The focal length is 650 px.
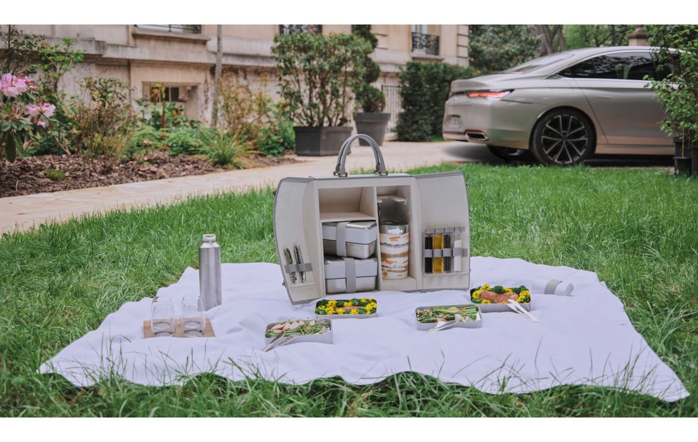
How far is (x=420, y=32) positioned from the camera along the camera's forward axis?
1780 centimetres

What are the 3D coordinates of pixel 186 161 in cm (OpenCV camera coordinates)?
(-204, -75, 820)

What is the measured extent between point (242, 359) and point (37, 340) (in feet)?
2.51

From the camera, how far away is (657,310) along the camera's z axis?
261 centimetres

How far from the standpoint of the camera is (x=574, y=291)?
2.98m

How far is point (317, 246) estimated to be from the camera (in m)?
2.98

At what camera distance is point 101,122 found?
744 centimetres

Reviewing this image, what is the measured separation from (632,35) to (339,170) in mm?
9025

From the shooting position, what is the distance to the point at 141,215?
4.45 m

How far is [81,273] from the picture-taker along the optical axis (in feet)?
10.4

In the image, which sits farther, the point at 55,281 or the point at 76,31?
the point at 76,31

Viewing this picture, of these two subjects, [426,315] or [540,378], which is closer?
[540,378]

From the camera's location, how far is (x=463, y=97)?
791 cm

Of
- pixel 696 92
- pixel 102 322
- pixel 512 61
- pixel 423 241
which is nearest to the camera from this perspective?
pixel 102 322

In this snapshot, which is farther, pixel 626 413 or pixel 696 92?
pixel 696 92

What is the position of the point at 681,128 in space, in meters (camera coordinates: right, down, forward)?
(3.15, -0.87, 6.18)

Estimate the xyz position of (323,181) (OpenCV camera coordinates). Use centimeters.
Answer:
(-12, -18, 293)

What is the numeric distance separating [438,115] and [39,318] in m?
12.2

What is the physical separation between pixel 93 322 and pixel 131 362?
0.58m

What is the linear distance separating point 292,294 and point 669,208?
9.30ft

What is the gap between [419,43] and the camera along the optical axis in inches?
701

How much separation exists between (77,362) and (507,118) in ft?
20.3

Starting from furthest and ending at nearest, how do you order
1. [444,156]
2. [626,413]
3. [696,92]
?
[444,156] → [696,92] → [626,413]
